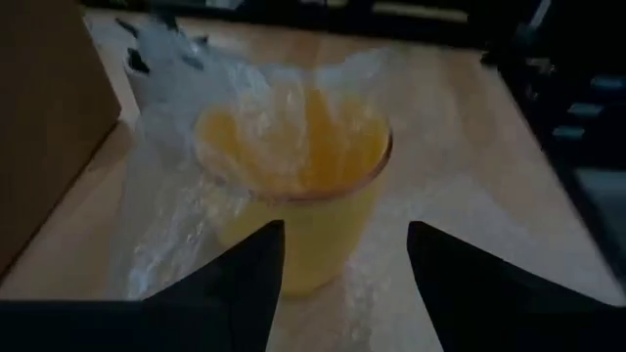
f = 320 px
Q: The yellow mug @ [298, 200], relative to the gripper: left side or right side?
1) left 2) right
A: 1
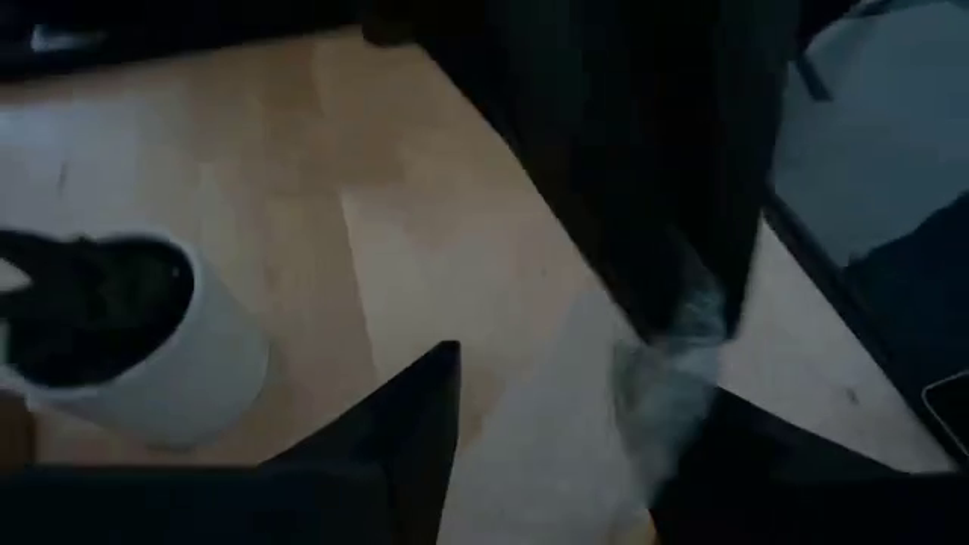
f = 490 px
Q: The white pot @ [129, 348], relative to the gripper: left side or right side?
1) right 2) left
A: 2
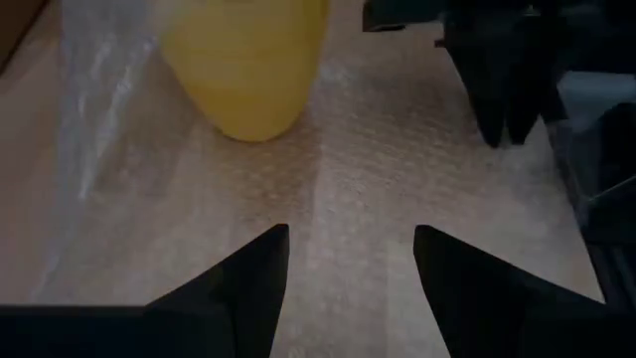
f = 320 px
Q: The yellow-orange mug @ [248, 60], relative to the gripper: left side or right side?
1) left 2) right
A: 1
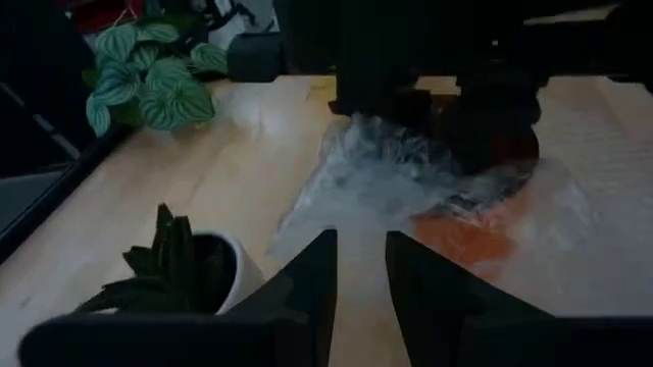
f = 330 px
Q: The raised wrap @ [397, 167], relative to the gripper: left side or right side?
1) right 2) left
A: 1
